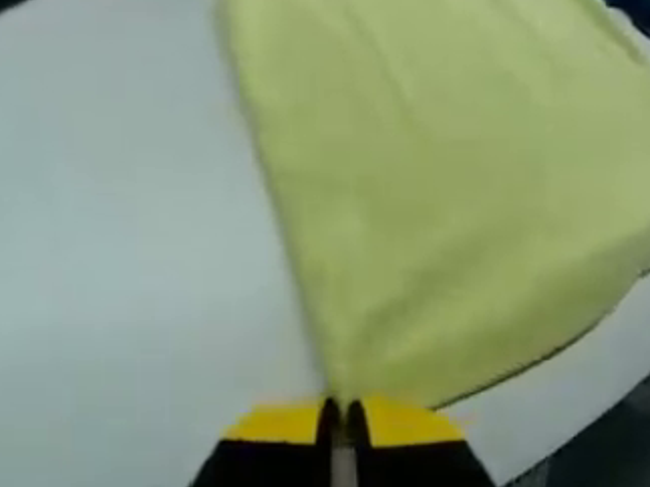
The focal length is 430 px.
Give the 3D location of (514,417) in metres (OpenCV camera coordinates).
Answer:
(0.069, 0.065, 0.137)

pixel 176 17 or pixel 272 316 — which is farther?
pixel 176 17

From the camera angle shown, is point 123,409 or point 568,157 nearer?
point 123,409

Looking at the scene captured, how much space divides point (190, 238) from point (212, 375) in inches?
1.89

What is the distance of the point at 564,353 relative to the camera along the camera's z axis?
0.495ft

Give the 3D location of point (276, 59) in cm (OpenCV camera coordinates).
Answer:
(-2.3, -8.6, 18.4)

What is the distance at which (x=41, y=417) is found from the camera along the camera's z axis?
0.351 ft

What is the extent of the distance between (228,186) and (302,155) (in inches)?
1.27

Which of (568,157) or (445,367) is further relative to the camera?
(568,157)

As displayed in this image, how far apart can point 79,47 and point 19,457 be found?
7.27 inches

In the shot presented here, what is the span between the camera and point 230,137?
0.538ft

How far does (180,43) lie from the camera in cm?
18.2

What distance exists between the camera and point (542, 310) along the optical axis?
0.153 meters

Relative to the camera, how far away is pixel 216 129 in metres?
0.165

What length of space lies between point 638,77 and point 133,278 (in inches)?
15.24

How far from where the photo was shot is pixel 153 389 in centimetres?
12.0

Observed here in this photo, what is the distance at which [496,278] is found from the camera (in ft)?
0.512

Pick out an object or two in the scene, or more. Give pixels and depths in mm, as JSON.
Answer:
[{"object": "yellow garment", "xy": [449, 119], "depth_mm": 189}]
